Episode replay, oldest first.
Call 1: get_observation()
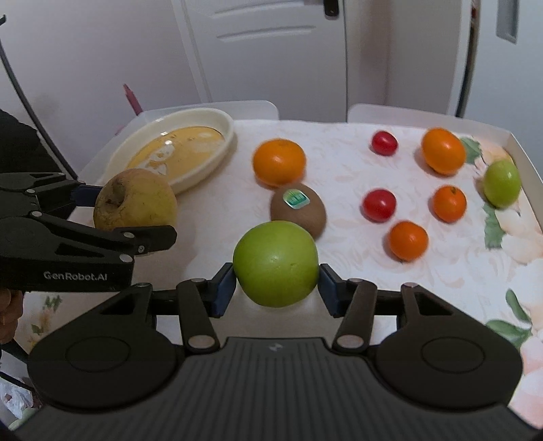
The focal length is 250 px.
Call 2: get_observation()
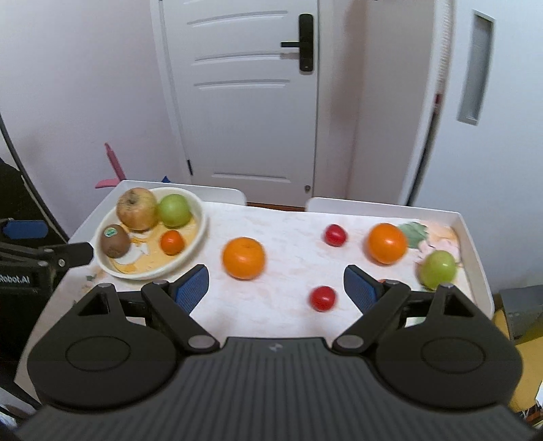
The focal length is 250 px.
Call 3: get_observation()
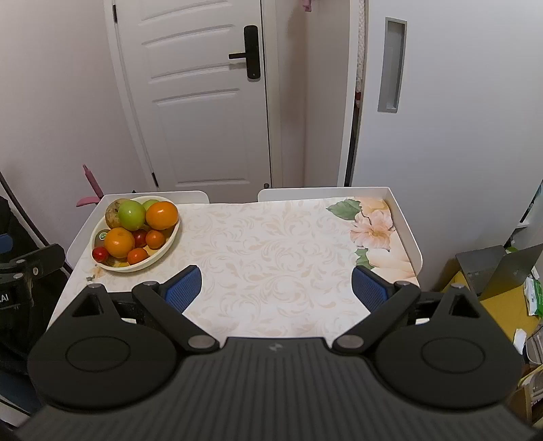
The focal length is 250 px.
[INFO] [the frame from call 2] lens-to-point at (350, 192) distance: 127.0 centimeters
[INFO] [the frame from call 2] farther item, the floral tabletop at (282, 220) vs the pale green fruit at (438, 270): The floral tabletop
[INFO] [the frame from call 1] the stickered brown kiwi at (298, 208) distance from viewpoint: 20.6 centimeters
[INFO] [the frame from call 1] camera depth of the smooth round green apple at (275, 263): 11.9 centimeters
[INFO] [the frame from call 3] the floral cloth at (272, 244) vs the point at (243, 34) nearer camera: The floral cloth at (272, 244)
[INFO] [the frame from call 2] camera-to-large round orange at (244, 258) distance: 30.6 centimeters
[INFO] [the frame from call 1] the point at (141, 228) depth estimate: 14.6 centimeters
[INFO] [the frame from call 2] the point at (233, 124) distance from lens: 125.6 centimeters
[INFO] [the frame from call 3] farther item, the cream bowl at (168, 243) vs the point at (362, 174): The point at (362, 174)
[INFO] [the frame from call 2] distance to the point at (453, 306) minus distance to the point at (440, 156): -29.8 centimeters
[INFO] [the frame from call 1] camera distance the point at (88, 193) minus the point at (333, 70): -86.1 centimeters
